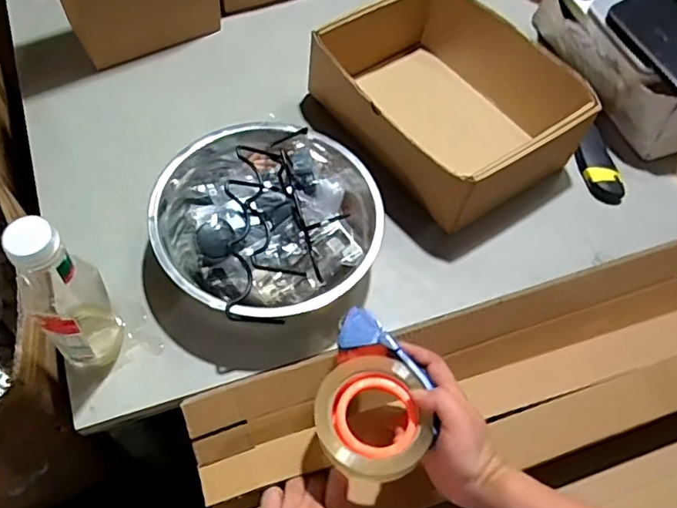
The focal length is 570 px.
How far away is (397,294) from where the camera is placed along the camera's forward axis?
2.168ft

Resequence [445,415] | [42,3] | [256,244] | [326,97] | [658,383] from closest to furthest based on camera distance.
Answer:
[445,415] < [256,244] < [658,383] < [326,97] < [42,3]

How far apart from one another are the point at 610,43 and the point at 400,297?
45.7cm

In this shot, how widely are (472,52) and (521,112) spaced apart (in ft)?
0.36

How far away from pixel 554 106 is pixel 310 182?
0.35m

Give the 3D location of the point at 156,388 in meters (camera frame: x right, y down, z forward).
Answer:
(-0.187, 0.139, 0.564)

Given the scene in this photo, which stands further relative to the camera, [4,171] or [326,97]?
[4,171]

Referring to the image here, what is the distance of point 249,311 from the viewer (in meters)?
0.56

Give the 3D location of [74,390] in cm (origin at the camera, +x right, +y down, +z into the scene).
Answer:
(-27.2, 14.1, 55.5)

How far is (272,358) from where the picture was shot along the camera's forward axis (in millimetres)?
606

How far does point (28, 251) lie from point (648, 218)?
70.6cm

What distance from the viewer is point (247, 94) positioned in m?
0.81

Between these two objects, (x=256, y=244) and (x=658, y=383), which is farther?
(x=658, y=383)

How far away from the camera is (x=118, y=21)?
76.2cm

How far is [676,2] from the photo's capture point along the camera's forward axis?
2.625 feet

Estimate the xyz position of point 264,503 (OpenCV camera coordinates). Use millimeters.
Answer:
(-69, 232, 519)

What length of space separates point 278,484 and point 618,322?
1.635 feet

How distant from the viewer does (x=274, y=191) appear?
62.4 cm

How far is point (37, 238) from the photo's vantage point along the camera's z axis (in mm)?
418

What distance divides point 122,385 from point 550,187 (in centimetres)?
58.3

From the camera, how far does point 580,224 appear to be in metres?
0.74

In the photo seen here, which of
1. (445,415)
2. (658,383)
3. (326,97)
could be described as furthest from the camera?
(326,97)

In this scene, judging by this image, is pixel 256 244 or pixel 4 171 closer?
pixel 256 244
